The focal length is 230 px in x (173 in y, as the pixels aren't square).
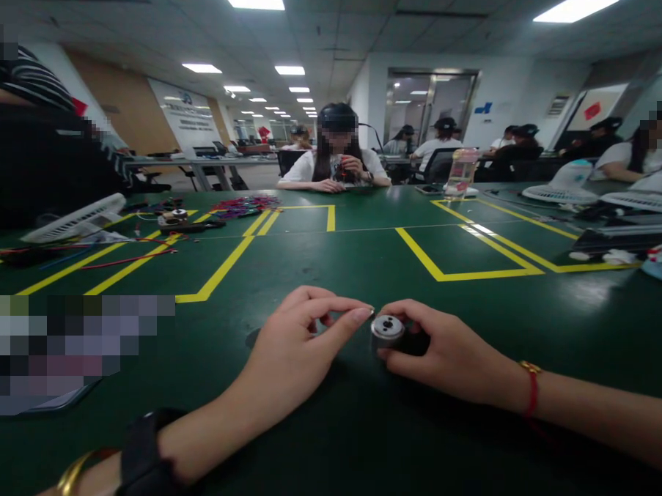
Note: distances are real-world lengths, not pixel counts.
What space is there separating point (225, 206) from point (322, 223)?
40.0 centimetres

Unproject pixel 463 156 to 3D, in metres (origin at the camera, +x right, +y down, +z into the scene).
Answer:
(0.430, -0.391, 0.690)

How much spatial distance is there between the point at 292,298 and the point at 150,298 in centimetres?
22.9

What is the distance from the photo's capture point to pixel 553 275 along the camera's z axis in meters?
0.341

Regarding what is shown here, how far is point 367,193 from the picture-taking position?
100.7cm

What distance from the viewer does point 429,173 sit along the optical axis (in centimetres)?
224.3

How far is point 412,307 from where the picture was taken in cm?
20.9

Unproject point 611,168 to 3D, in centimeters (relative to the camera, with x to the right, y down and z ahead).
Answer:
(165.0, -62.6, 115.2)

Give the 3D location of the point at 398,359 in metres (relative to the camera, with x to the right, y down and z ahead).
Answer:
(0.059, 0.130, 0.191)

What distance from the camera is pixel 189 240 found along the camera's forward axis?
0.583m

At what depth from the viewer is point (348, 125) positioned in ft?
3.714

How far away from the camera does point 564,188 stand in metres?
0.696

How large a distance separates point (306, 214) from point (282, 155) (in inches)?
76.65

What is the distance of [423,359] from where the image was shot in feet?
0.590

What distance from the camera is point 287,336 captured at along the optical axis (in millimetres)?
169

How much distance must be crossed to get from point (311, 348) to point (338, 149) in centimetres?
117.9
